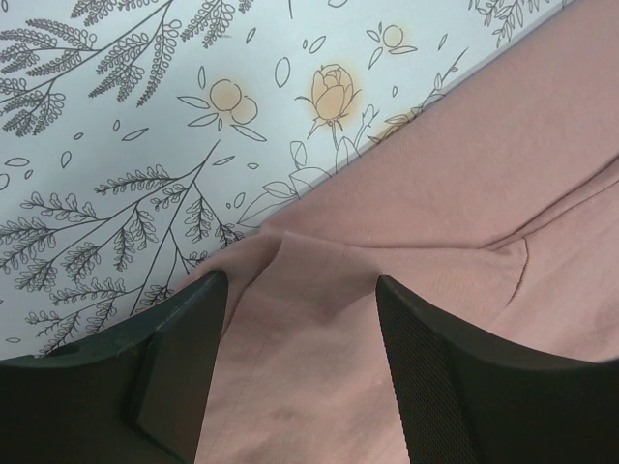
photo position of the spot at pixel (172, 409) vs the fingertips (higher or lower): lower
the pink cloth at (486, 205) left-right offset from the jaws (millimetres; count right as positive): +83
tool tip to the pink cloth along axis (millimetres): 36
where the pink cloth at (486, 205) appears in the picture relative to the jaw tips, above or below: above
